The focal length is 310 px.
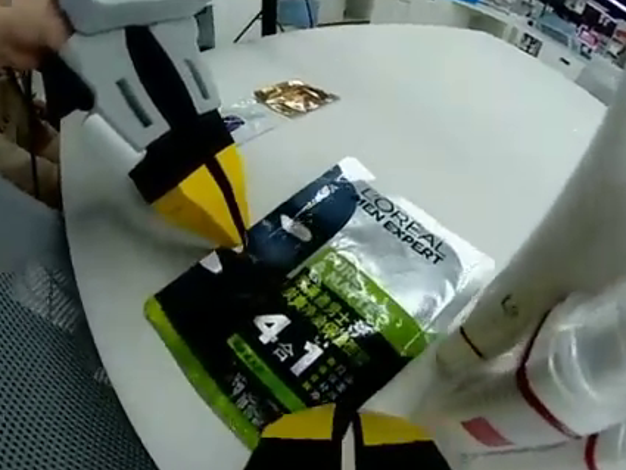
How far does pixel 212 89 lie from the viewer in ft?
0.492

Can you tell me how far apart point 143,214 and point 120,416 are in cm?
12.4

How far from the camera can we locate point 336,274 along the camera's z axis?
15.4cm

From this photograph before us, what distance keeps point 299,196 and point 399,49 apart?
393mm

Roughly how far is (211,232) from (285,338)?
6.0cm

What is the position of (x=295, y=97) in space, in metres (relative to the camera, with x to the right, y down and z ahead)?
(-0.020, -0.133, 0.280)

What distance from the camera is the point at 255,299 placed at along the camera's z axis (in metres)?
0.145

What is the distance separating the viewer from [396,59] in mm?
383

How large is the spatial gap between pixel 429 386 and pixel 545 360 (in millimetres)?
88

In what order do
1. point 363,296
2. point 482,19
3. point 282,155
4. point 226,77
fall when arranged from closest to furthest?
point 363,296
point 282,155
point 226,77
point 482,19

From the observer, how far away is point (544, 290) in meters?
0.065

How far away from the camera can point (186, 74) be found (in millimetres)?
134

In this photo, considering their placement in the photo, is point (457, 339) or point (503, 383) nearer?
point (503, 383)

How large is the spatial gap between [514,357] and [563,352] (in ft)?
0.059

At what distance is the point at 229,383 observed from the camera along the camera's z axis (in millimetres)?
121

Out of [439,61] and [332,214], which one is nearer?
[332,214]

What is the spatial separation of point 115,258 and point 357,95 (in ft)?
0.849

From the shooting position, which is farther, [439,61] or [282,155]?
[439,61]

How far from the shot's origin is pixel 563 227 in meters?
0.059

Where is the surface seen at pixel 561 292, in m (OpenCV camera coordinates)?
(0.062, 0.013, 0.059)

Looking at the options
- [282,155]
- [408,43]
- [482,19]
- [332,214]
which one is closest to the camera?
[332,214]

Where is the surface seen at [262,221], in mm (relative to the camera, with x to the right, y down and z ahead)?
(-28, -8, 175)

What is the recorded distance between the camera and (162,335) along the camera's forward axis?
134 mm
